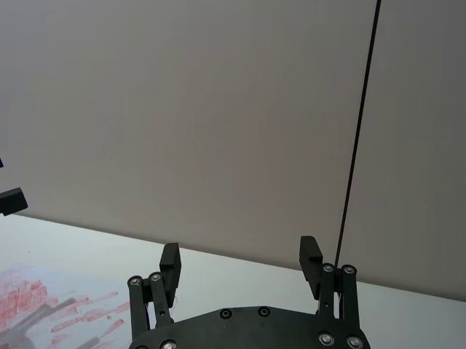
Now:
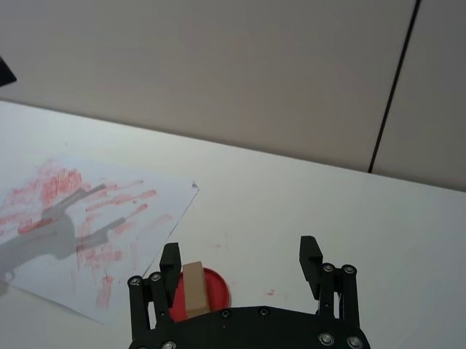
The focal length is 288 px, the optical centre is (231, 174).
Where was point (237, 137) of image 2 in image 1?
[211, 244]
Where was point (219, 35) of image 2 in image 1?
[200, 158]
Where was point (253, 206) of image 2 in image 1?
hidden
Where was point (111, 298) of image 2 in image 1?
out of view
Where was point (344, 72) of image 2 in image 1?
[305, 192]
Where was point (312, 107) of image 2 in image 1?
[279, 219]
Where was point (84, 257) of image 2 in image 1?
out of view
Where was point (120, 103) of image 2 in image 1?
[94, 210]
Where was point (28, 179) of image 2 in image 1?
out of view
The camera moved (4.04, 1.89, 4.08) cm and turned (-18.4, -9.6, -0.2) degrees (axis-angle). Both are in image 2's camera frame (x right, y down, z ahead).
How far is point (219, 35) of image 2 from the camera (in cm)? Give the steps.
Same point in image 1: (200, 158)
Lens distortion: small
Corrected for the turn = (200, 158) rotated by (18.4, 9.6, 0.2) degrees = (249, 60)
Shift in x = 249 − 219 = 30 px
Pixels from centre = 249 − 231 = 18 px
Depth = (focal length × move right − pixels from centre × move ahead) ÷ shift = (288 × 4.04 − 18 × 4.08) ÷ 30 = (1163.52 − 73.44) ÷ 30 = 1090.08 ÷ 30 = 36.3 cm
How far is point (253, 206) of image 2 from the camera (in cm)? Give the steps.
Same point in image 1: hidden, so can't triangulate
Estimated depth ≈ 37.8 cm
